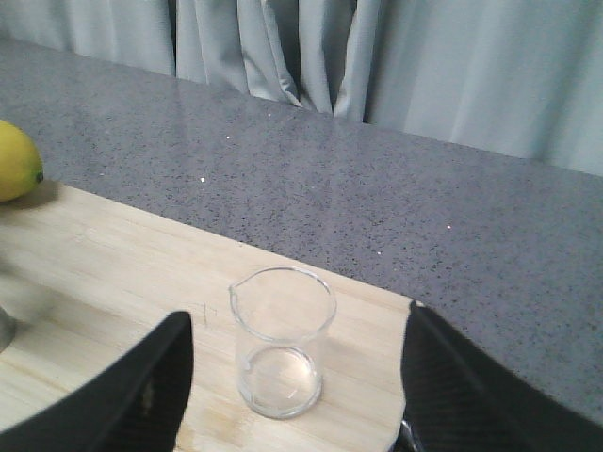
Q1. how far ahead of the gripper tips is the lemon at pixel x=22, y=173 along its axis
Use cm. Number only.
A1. 22.1

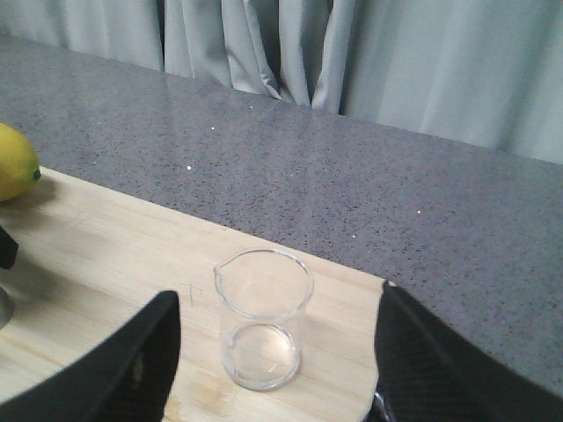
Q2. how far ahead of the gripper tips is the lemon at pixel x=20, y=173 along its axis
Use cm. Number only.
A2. 21.9

